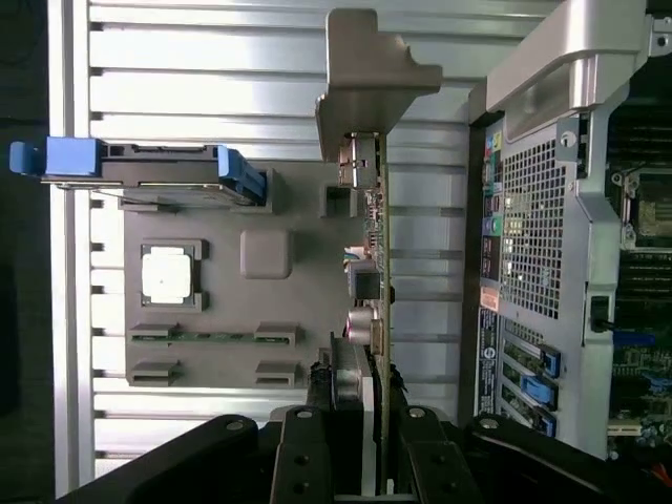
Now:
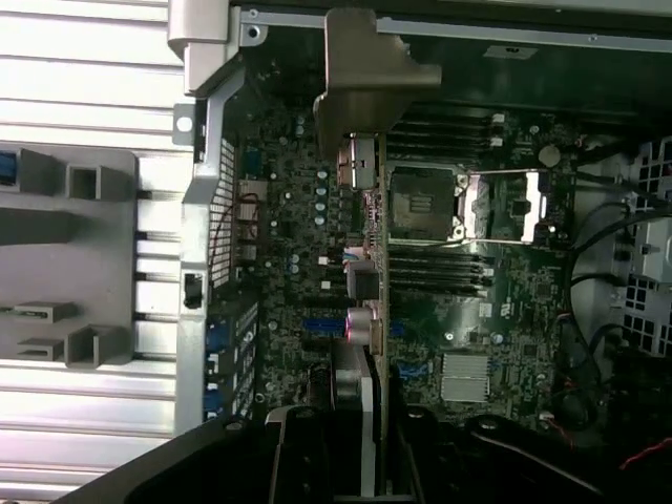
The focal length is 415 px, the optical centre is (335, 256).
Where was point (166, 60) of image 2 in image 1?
hidden
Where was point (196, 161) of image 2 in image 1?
[580, 177]
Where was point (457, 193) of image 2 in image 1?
out of view
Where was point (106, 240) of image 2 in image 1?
[335, 259]
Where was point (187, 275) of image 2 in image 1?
[595, 297]
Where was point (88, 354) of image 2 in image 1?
hidden
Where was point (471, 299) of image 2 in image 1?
out of view
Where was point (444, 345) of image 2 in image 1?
out of view
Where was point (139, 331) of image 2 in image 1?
hidden
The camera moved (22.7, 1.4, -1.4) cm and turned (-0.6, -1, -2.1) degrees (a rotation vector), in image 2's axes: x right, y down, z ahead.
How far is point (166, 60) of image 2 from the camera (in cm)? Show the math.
Match in image 1: hidden, so can't triangulate
Depth by eye: about 38.7 cm
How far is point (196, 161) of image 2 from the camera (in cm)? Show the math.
Match in image 1: (580, 177)
Lens distortion: small
Without the rotation = (580, 177) rotated by (0.6, 1, 2.1) degrees = (593, 181)
Parallax in x = 593 - 196 = 397 px
Pixels from centre = 593 - 335 = 258 px
Depth = (focal length * move right - pixels from centre * move ahead) / parallax = (415 * 22.7 - 258 * (-1.4)) / 397 = (9420.5 - (-361.2)) / 397 = 9781.7 / 397 = 24.6 cm
